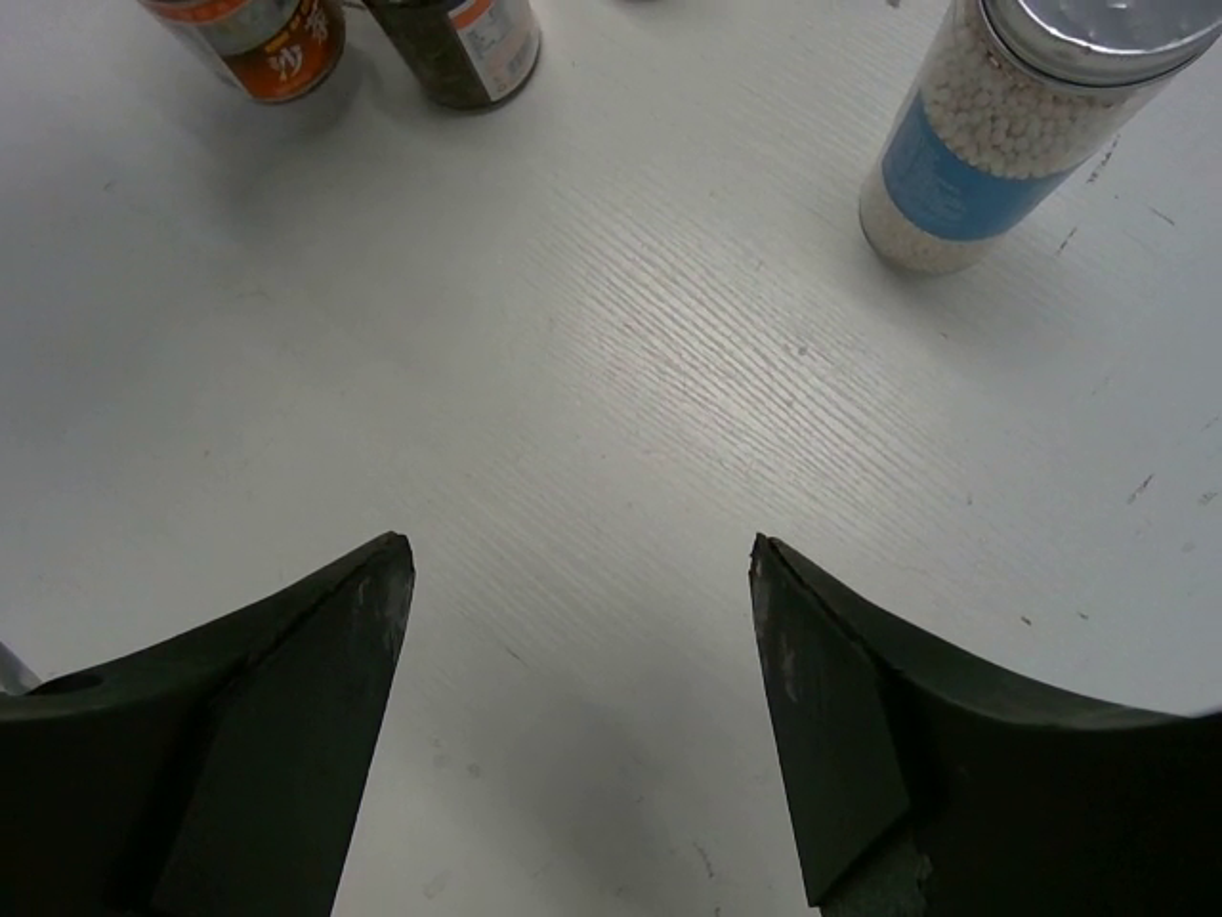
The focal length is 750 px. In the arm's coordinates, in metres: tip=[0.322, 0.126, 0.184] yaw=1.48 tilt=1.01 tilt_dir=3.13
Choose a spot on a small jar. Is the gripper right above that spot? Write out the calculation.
Small jar: at (1024, 85)
Going straight down, the gripper lands at: (644, 555)
Error right in the picture ~ 0.105 m
Error up in the picture ~ 0.116 m
Picture right, in the arm's axes = (cos(yaw), sin(yaw)) = (cos(1.48), sin(1.48)) = (0.091, 0.996)
Picture up, in the arm's axes = (-sin(yaw), cos(yaw)) = (-0.996, 0.091)
Move = error right * picture right + error up * picture up = 0.105 * (0.091, 0.996) + 0.116 * (-0.996, 0.091) = (-0.106, 0.115) m
Goal = tip + move = (0.322, 0.126) + (-0.106, 0.115) = (0.216, 0.241) m
Distance to move = sqrt((-0.106)**2 + 0.115**2) = 0.156 m
Lined up (within 0.02 m)? 0.156 >= 0.02, so no
